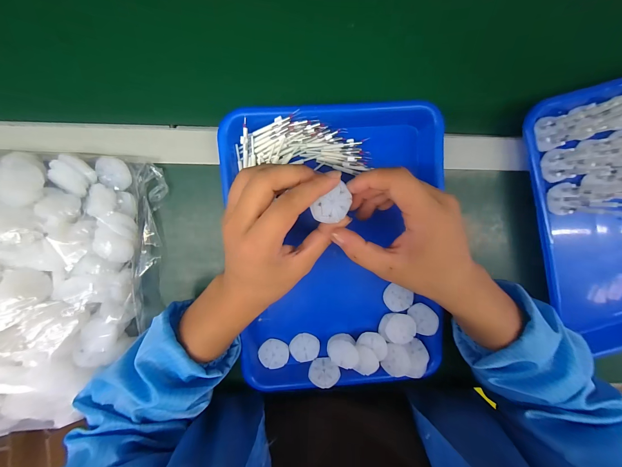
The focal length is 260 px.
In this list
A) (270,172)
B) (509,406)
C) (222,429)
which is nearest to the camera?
(270,172)

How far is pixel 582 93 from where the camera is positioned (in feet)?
1.007

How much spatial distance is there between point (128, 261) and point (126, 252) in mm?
11

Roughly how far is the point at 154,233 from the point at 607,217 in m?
0.570

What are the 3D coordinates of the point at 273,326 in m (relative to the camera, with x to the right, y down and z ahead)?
(-0.049, 0.121, 0.341)

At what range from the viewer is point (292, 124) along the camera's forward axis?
28.9 cm

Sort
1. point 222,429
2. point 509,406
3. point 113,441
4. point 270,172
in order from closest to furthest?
point 270,172, point 113,441, point 222,429, point 509,406

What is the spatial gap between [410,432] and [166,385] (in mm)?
254

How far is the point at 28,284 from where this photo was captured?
10.84 inches

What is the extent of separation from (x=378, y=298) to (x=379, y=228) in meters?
0.105

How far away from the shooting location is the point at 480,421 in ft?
0.901

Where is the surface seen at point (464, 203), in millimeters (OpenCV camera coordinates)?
(199, -39, 339)

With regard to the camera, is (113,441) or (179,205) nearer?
(113,441)

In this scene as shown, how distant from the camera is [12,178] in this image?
270 millimetres

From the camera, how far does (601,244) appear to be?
0.356 metres

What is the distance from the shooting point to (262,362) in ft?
1.091

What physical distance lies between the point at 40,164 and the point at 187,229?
0.533ft

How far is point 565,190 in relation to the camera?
0.316 meters

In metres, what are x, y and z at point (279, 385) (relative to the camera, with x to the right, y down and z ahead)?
(-0.039, 0.187, 0.321)

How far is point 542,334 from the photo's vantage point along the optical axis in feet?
0.790

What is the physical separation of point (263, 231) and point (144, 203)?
7.48 inches

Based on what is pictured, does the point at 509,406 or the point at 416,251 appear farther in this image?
the point at 509,406
